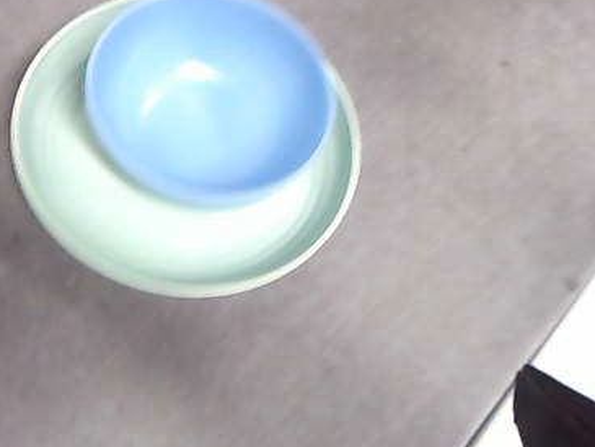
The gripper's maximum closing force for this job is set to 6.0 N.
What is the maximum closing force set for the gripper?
The maximum closing force is set to 6.0 N.

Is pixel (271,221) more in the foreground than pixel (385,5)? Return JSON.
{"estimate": true}

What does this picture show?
A shiny blue bowl sits inside a larger pale green dish on a grey surface, with a dark object at the lower right edge.

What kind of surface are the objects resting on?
They are resting on a flat, greyish surface with a slightly mottled look.

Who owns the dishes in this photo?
The photo can't show who owns them.

